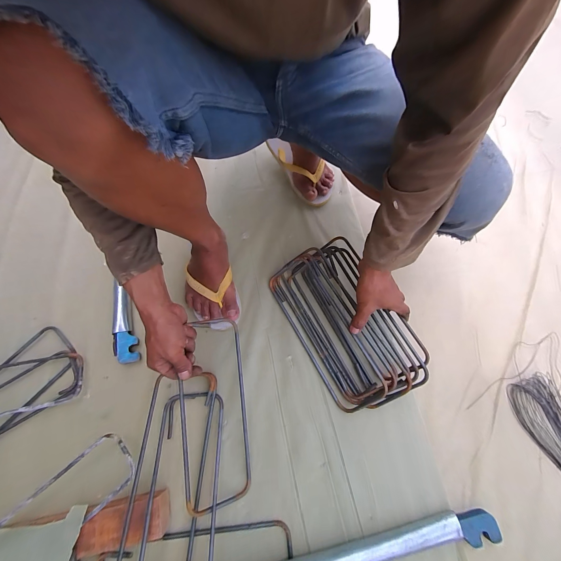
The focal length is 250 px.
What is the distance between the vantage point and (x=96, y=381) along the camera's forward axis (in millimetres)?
484

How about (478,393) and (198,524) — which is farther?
(478,393)

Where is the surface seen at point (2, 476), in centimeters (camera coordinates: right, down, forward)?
(-50.6, 35.7, 45.5)

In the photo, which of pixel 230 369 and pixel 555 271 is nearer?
pixel 230 369

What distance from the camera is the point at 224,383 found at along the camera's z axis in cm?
47.3

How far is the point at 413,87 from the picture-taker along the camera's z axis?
1.004 feet

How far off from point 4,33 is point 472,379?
2.272 ft

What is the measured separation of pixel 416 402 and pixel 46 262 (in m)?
0.87

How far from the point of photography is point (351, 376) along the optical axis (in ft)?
1.55

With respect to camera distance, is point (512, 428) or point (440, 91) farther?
point (512, 428)

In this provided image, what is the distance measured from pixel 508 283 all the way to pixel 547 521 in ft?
1.39

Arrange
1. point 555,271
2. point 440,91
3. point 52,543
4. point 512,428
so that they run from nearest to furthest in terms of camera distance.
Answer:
1. point 440,91
2. point 52,543
3. point 512,428
4. point 555,271

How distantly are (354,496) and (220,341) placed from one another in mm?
348

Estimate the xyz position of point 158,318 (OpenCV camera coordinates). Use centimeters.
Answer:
(-17.7, 5.5, 36.1)

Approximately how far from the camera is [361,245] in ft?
1.92

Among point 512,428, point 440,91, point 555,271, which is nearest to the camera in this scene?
point 440,91

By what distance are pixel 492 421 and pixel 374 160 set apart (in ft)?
1.67

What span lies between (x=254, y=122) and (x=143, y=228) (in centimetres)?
23.5

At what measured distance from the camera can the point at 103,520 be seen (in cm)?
38.1

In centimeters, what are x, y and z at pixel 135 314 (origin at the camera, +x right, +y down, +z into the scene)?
(-30.6, 7.2, 52.5)

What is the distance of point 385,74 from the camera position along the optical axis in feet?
1.18

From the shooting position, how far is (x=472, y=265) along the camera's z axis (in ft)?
1.92

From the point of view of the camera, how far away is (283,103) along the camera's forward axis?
39.5 centimetres
